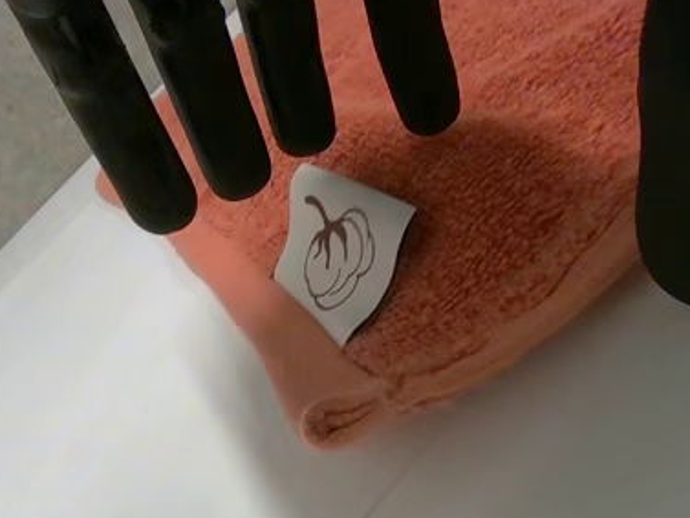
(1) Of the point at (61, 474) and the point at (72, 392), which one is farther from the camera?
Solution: the point at (72, 392)
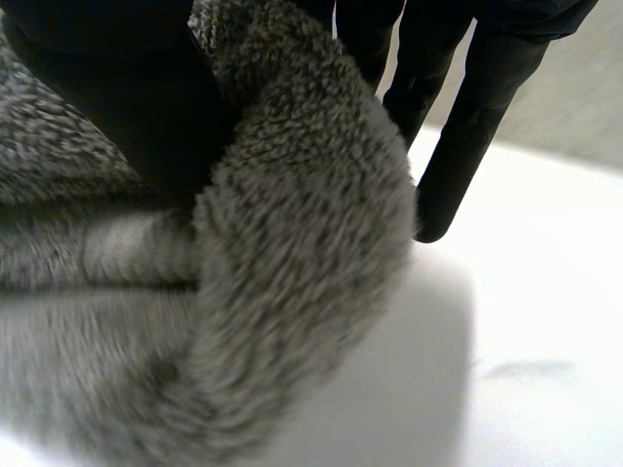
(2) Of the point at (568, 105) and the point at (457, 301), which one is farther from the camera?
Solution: the point at (568, 105)
